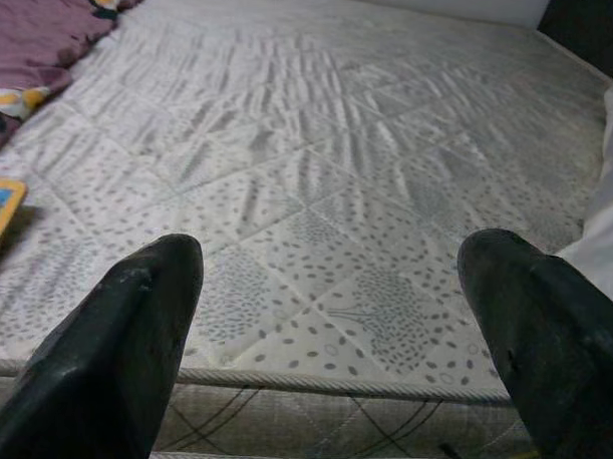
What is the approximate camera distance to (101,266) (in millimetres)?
358

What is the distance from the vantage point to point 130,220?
15.89 inches

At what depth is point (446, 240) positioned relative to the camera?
1.481 feet

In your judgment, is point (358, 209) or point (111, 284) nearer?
point (111, 284)

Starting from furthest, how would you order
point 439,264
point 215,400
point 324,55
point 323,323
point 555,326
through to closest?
point 324,55, point 439,264, point 323,323, point 215,400, point 555,326

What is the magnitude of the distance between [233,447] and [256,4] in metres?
1.065

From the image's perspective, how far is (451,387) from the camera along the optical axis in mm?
320

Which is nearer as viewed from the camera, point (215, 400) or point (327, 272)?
point (215, 400)

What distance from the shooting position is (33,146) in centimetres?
47.5

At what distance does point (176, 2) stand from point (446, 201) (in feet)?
2.747

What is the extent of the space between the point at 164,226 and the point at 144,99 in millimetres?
287

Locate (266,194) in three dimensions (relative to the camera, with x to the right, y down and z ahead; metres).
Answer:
(-0.046, -0.039, 0.463)

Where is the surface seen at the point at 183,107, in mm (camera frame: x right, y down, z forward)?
(-180, -177, 593)

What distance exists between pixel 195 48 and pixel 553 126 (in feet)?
2.270

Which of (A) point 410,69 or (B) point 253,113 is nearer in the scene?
(B) point 253,113

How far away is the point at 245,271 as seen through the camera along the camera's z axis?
0.375 meters

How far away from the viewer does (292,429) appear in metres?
0.302

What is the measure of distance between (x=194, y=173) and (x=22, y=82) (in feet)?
0.944

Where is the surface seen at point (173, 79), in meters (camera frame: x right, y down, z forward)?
(-0.217, -0.243, 0.659)

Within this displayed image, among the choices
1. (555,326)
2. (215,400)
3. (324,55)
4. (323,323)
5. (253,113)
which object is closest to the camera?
(555,326)

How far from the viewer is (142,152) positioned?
1.621 feet

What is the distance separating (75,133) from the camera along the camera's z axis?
506 mm

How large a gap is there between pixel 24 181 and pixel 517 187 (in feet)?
1.988
